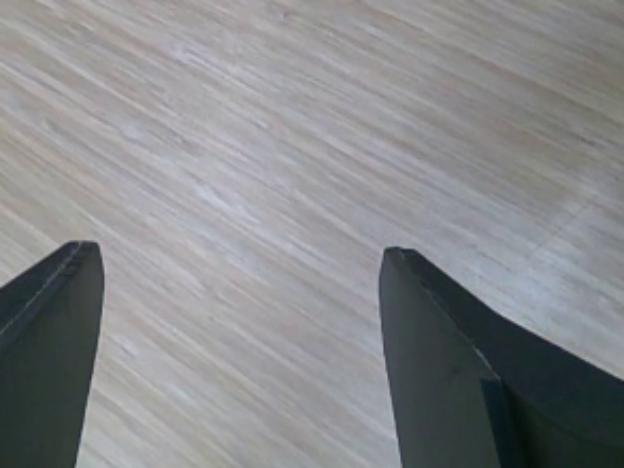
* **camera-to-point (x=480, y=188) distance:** 25 cm
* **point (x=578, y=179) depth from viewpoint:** 24 cm
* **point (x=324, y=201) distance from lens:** 27 cm
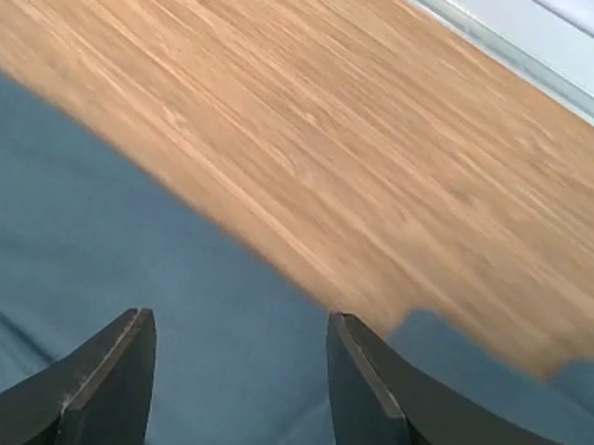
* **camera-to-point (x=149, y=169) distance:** 29 cm
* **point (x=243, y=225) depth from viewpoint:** 27 cm
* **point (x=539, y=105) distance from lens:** 26 cm
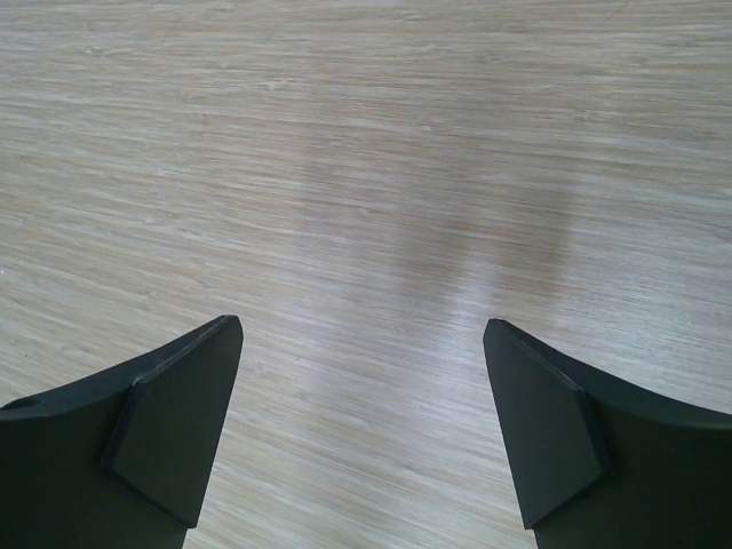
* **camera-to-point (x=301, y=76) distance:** 27 cm
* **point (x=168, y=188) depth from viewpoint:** 31 cm
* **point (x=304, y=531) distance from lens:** 30 cm
